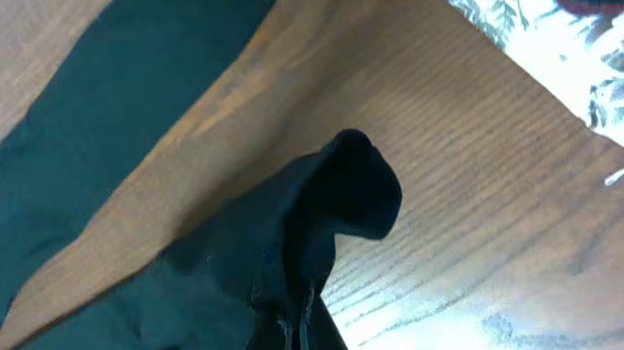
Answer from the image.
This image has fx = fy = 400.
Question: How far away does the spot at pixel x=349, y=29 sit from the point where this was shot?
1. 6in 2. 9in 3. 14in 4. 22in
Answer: 2

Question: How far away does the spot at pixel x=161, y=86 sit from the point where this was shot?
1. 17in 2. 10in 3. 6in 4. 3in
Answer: 2

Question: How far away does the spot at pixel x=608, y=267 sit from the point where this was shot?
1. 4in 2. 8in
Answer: 2

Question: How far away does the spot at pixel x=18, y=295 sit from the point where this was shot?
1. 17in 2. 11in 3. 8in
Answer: 2

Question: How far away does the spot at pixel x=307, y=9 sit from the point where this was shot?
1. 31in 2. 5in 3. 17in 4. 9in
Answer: 4

